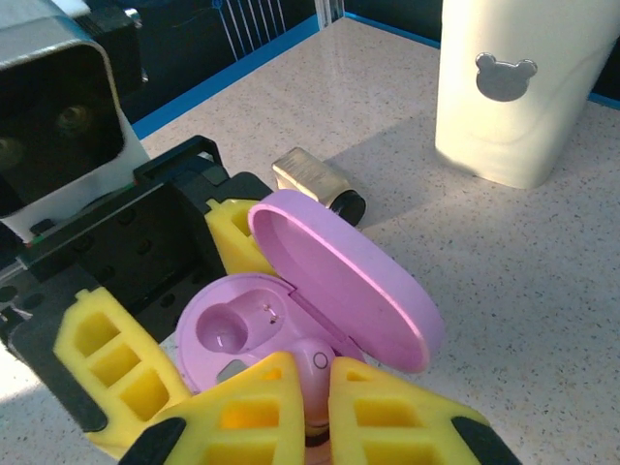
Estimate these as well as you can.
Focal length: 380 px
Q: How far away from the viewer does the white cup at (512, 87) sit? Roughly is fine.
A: 31 cm.
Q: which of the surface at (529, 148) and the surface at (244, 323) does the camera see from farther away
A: The surface at (529, 148).
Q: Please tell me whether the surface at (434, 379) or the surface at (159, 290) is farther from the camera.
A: The surface at (434, 379).
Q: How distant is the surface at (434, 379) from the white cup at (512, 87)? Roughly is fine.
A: 24 cm.
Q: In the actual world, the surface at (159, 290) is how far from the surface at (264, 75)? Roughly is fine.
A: 53 cm.
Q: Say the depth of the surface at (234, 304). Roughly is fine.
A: 11 cm.
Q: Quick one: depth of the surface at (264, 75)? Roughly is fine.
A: 60 cm.
